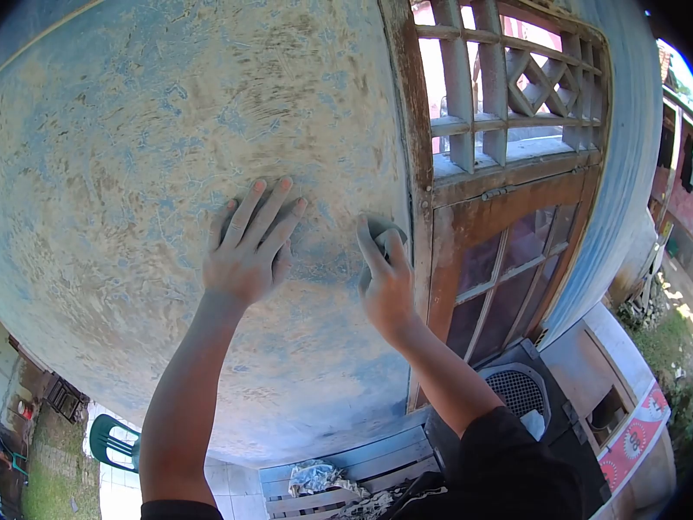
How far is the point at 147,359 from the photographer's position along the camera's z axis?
39.5 centimetres

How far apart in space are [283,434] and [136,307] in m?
0.74

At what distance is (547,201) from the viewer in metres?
0.44

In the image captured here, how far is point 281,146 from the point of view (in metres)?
0.26

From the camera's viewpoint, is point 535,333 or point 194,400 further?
point 535,333

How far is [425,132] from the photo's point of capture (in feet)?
0.98

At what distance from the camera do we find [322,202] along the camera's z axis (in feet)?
1.05

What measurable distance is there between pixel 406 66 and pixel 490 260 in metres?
0.43

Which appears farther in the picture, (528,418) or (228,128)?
(528,418)

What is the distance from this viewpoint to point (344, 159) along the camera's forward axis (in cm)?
29.2

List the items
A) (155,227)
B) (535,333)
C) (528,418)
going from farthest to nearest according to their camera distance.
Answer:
(535,333) → (528,418) → (155,227)

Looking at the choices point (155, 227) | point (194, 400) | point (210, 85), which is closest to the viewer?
point (210, 85)

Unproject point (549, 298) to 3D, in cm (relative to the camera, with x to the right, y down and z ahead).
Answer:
(76.6, 13.4, 77.9)

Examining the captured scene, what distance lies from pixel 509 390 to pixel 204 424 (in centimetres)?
88.4

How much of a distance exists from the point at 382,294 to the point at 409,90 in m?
0.25

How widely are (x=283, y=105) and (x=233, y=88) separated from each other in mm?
56

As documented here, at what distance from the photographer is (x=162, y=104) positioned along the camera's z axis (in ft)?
0.62

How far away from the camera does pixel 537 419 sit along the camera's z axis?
56.5 centimetres

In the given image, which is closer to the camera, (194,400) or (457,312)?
(194,400)

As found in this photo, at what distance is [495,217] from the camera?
0.43 m

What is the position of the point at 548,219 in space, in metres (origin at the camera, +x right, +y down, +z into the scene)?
(0.571, -0.119, 0.584)

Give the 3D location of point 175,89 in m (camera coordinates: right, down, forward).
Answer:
(-0.167, -0.174, 0.185)

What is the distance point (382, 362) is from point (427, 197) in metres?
0.42
